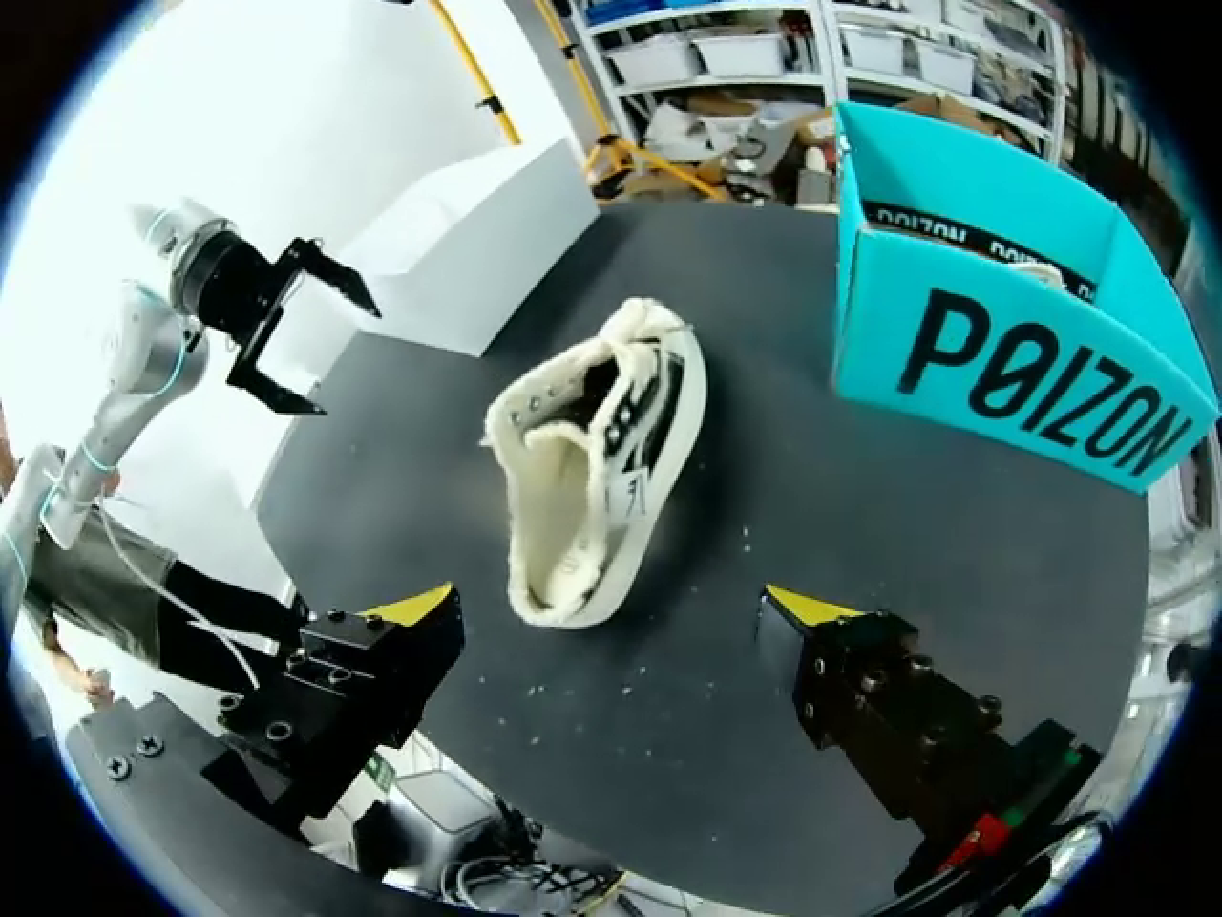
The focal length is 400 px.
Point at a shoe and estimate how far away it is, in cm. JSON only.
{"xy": [592, 434], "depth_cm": 21.3}
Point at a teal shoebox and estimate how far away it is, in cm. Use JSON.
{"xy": [948, 325], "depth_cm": 16.8}
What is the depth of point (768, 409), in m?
0.297
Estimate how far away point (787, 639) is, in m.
0.086
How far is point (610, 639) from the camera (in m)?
0.257
